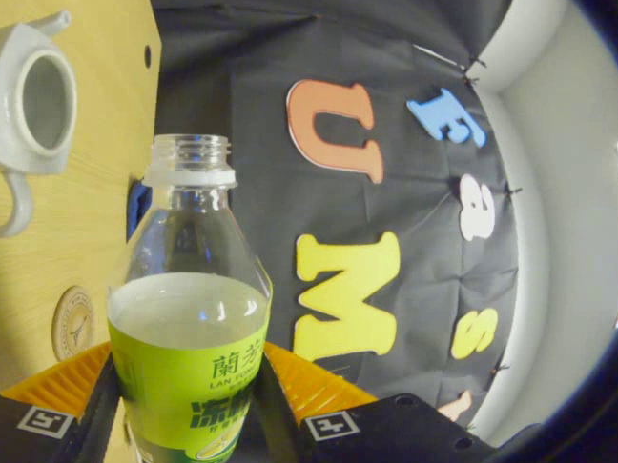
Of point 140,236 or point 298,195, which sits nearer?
point 140,236

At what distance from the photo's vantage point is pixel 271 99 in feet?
2.546

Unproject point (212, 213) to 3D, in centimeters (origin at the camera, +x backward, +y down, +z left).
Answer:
(-10.2, -0.7, 3.3)

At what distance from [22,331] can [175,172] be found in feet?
0.587

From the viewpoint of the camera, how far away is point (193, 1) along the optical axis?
0.651 metres

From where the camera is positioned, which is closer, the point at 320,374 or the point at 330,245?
the point at 320,374

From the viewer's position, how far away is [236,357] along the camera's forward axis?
0.314 ft

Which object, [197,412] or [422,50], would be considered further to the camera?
[422,50]

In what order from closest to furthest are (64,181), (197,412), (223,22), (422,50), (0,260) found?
(197,412) → (0,260) → (64,181) → (223,22) → (422,50)

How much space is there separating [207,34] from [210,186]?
940 mm

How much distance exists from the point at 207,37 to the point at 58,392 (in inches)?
39.53

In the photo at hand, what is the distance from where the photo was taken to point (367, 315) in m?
0.812

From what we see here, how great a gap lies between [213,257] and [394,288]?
0.836 metres

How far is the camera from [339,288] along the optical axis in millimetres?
786

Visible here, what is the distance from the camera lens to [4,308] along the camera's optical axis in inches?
4.46

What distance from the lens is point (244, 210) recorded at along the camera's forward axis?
0.709 meters

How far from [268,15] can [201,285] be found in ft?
3.607

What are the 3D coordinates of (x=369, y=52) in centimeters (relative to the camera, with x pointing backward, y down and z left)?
(-98.6, -74.3, -30.6)

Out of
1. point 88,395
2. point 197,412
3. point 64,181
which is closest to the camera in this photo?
point 88,395

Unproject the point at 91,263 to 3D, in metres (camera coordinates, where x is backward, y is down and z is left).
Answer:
(-0.263, 0.044, 0.226)

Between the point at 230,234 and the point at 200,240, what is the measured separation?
0.012m

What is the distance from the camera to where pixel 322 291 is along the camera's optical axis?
0.766 meters

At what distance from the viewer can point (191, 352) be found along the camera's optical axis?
0.279ft
